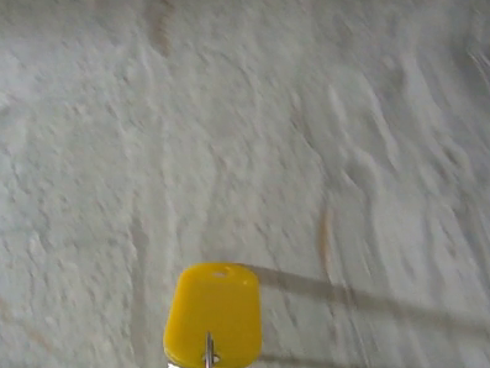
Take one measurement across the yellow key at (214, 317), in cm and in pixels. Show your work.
True span ≈ 2.3 cm
Edge pixels: (168, 317), (261, 317)
Span in pixels = 261 − 168 = 93 px
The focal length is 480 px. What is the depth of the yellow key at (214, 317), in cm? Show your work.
Depth = focal length × true span ÷ span in pixels = 480 × 2.3 ÷ 93 = 11.9 cm
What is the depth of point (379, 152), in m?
0.142
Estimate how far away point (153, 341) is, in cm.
14.3
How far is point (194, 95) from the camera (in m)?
0.161
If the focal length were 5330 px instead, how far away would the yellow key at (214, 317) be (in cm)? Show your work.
Depth = focal length × true span ÷ span in pixels = 5330 × 2.3 ÷ 93 = 131.8 cm
